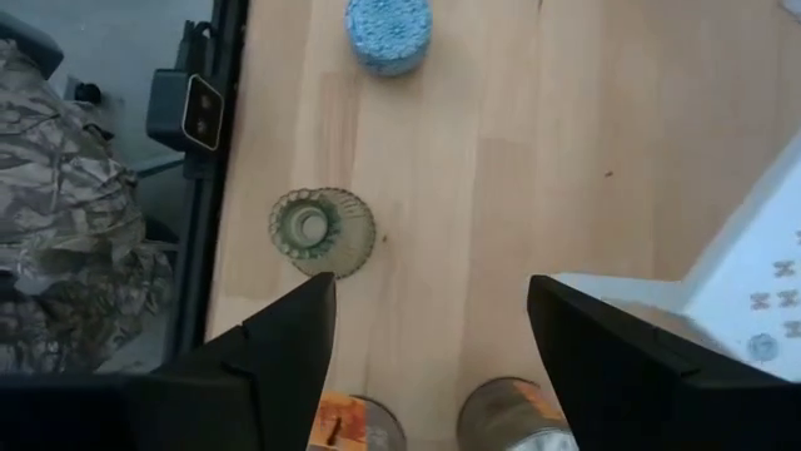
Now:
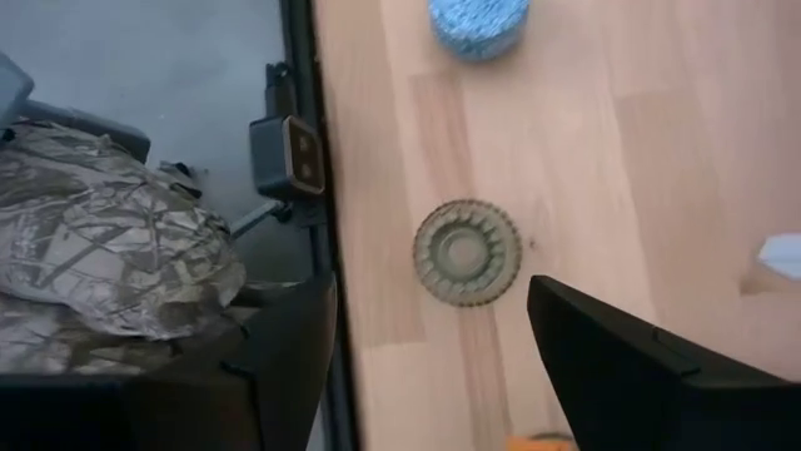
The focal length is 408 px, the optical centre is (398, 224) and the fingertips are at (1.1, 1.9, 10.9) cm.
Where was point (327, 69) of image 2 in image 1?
[249, 42]
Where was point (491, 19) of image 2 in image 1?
[392, 44]
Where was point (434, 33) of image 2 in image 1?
[348, 40]
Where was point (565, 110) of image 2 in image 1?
[439, 137]
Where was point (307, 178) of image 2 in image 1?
[200, 134]
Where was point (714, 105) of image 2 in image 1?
[548, 162]
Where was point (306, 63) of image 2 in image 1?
[230, 30]
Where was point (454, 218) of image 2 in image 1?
[305, 196]
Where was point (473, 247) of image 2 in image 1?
[318, 224]
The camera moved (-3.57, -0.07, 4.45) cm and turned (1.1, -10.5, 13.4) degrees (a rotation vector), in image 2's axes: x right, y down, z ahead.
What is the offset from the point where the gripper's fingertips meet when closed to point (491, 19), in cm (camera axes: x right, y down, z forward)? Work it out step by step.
Match in image 1: (392, 44)
Lens distortion: small
Without the rotation = (392, 44) rotated by (-1.1, 10.5, -13.4) degrees = (426, 50)
Parallax in x = 426 - 491 = -65 px
Pixels from centre = 426 - 398 = 28 px
Depth = (focal length · move right - pixels from centre · move ahead) / parallax = (408 · (-3.57) - 28 · 4.45) / (-65) = (-1456.56 - 124.6) / (-65) = -1581.16 / (-65) = 24.3 cm
Right of the camera = (x - centre x) · depth / focal length = (491 - 398) · 24.3 / 408 = 5.5 cm
Down from the camera = (y - centre y) · depth / focal length = (19 - 224) · 24.3 / 408 = -12.2 cm
From the fingertips = (right, down, depth) - fingertips = (5.5, -12.2, 24.3) - (1.1, 1.9, 10.9) = (4.4, -14.1, 13.4) cm
Would the fingertips close on that exact spot? no
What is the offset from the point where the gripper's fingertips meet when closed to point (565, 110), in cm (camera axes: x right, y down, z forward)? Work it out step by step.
Match in image 1: (439, 137)
Lens distortion: small
Without the rotation = (439, 137) rotated by (-1.1, 10.5, -13.4) degrees = (494, 126)
Parallax in x = 494 - 565 = -71 px
Pixels from centre = 494 - 398 = 96 px
Depth = (focal length · move right - pixels from centre · move ahead) / parallax = (408 · (-3.57) - 96 · 4.45) / (-71) = (-1456.56 - 427.2) / (-71) = -1883.76 / (-71) = 26.5 cm
Right of the camera = (x - centre x) · depth / focal length = (565 - 398) · 26.5 / 408 = 10.8 cm
Down from the camera = (y - centre y) · depth / focal length = (110 - 224) · 26.5 / 408 = -7.4 cm
From the fingertips = (right, down, depth) - fingertips = (10.8, -7.4, 26.5) - (1.1, 1.9, 10.9) = (9.7, -9.3, 15.6) cm
Would the fingertips close on that exact spot? no
